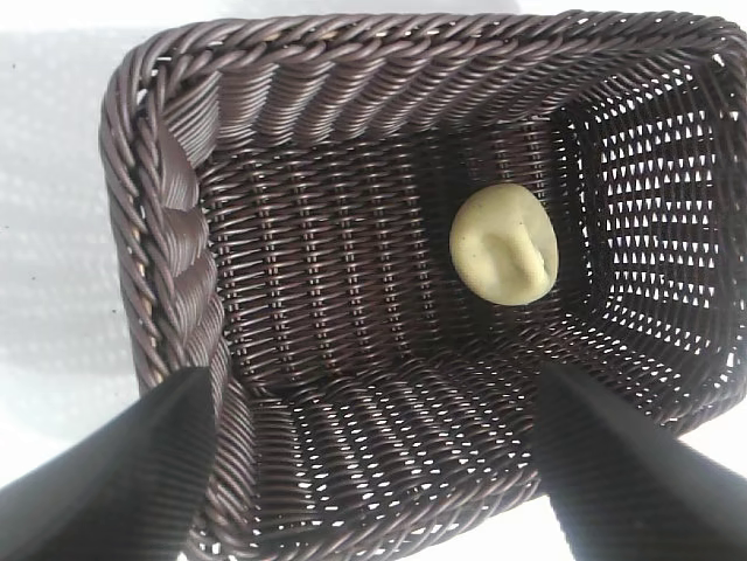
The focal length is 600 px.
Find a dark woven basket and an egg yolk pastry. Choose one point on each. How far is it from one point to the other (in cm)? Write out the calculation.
Dark woven basket: pixel (152, 235), depth: about 18.2 cm
Egg yolk pastry: pixel (505, 244), depth: about 31.5 cm
Gap across the image: about 13.4 cm
Depth gap = 31.5 - 18.2 = 13.3 cm
Total distance = sqrt(gap across the image^2 + depth gap^2) = sqrt(13.4^2 + 13.3^2) = 18.9 cm
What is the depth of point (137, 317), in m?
0.18
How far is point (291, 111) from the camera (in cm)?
25.3
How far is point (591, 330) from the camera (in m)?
0.36
